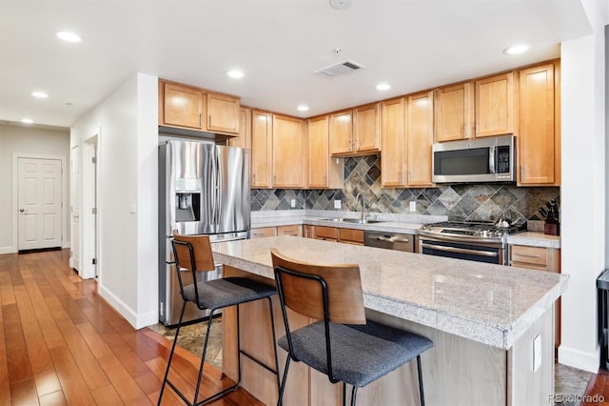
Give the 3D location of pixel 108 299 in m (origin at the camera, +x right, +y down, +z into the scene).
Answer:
(-2.27, 1.12, 4.02)

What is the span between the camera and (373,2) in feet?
6.66

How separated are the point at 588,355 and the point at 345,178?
3.23 meters

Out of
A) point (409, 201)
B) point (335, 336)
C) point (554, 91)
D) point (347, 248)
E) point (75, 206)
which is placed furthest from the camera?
point (75, 206)

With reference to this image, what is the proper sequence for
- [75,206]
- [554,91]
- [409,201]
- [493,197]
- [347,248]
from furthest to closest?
[75,206]
[409,201]
[493,197]
[554,91]
[347,248]

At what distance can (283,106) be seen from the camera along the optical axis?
4438 mm

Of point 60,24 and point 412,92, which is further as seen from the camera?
point 412,92

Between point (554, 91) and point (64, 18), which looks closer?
point (64, 18)

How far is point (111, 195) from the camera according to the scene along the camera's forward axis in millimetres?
3869

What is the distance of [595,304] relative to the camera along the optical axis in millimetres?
2420

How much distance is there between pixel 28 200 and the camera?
283 inches

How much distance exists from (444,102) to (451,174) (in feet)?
2.45

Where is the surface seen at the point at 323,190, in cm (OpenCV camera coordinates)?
(28, -20, 533)

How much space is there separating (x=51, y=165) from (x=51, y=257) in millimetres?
2077

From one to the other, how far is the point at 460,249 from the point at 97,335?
330cm

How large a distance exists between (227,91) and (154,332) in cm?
253

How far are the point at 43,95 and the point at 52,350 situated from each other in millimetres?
2915

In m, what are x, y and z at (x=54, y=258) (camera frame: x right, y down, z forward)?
(-4.75, 1.06, 6.59)

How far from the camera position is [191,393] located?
216 cm

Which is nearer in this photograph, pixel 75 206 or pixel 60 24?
pixel 60 24

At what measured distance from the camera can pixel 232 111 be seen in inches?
156

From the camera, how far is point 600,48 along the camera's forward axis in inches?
103

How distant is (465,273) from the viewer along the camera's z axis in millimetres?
1476
